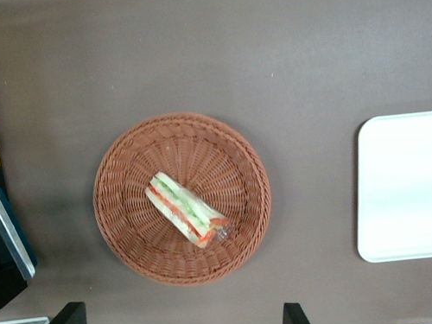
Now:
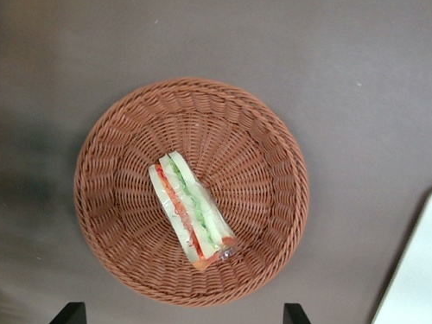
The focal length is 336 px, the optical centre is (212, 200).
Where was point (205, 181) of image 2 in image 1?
[188, 185]
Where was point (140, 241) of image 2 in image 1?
[159, 247]
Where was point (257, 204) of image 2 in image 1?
[233, 188]
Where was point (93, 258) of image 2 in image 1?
[130, 273]
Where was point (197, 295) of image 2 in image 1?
[214, 270]
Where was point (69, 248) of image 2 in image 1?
[110, 271]
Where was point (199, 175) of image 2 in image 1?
[182, 183]
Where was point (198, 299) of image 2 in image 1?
[215, 273]
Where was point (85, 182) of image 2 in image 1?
[104, 218]
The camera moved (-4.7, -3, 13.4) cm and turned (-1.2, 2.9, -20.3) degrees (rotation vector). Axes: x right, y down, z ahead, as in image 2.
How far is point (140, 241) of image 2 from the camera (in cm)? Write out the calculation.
Same point in image 1: (159, 247)
Lens distortion: small
Corrected for the turn = (159, 247) rotated by (1.2, -2.9, 20.3) degrees = (130, 216)
Shift in y = 216 - 241 = -25 px
Pixels from centre = 216 - 200 = 16 px
Depth = (focal length · move down - pixels from centre · move ahead) / shift = (336 · (-3) - 16 · 13.4) / (-25) = (-1008 - 214.4) / (-25) = -1222.4 / (-25) = 48.9 cm
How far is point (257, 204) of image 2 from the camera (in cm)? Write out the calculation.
Same point in image 1: (233, 188)
Lens distortion: small
Corrected for the turn = (233, 188) rotated by (1.2, -2.9, 20.3) degrees = (220, 186)
Shift in x = 220 - 257 = -37 px
Pixels from centre = 220 - 212 = 8 px
Depth = (focal length · move right - pixels from centre · move ahead) / shift = (336 · (-4.7) - 8 · 13.4) / (-37) = (-1579.2 - 107.2) / (-37) = -1686.4 / (-37) = 45.6 cm
